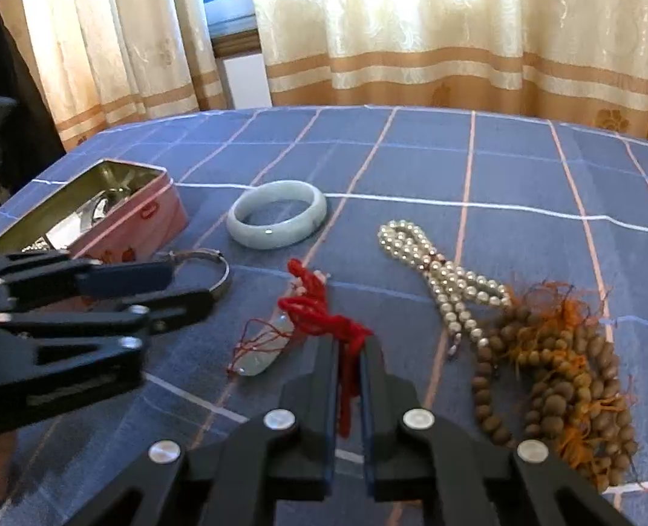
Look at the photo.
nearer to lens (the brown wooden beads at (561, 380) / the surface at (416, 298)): the brown wooden beads at (561, 380)
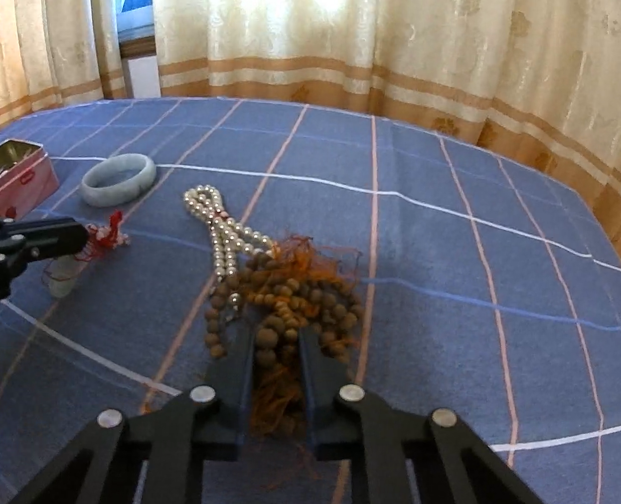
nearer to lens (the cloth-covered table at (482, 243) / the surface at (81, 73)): the cloth-covered table at (482, 243)
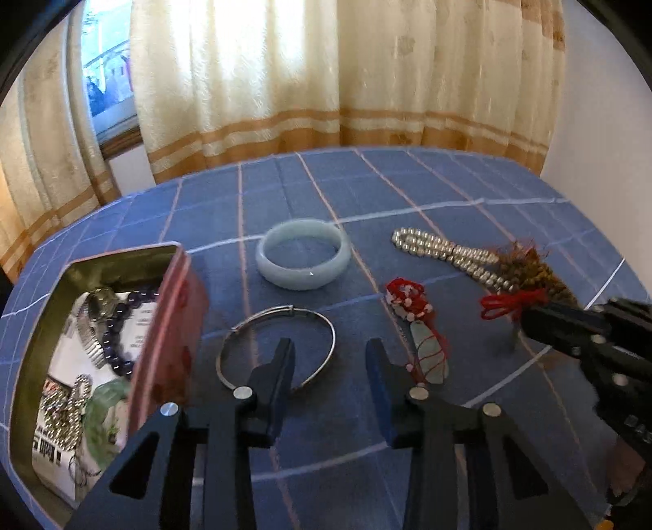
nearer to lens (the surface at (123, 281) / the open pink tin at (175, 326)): the open pink tin at (175, 326)
